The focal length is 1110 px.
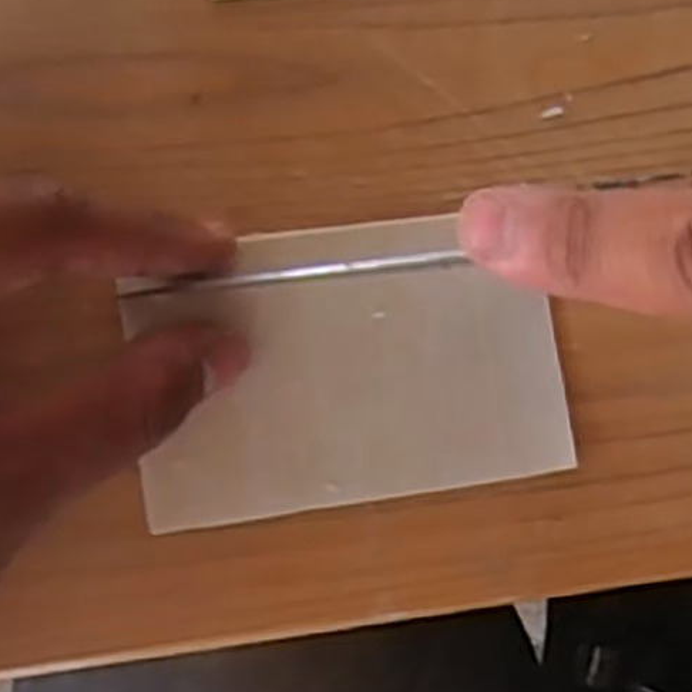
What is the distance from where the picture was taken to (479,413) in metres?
0.26

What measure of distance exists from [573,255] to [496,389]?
78mm

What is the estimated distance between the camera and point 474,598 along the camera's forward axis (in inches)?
10.19

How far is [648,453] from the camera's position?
0.27 m

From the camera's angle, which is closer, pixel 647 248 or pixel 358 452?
pixel 647 248

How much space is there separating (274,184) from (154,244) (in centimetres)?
3.9

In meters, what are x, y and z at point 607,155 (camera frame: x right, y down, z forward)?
(0.063, -0.046, 0.268)

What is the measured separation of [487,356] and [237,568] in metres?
0.08

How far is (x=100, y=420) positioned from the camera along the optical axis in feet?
0.74

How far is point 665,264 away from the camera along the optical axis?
17.6 centimetres

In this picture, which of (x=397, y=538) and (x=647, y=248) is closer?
(x=647, y=248)

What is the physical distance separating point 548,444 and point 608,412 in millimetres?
18

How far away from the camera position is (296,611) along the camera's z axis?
9.99 inches

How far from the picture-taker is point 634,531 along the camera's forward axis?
0.26 meters

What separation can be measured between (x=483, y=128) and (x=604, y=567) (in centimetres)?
10.9

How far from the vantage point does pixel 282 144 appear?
26.1 centimetres

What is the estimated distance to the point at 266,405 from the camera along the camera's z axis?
0.26 m

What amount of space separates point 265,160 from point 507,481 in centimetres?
9.4

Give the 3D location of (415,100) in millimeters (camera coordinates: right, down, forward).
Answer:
(17, -59, 264)

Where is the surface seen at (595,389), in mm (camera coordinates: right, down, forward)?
(60, 10, 265)

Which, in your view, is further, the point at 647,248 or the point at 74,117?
the point at 74,117
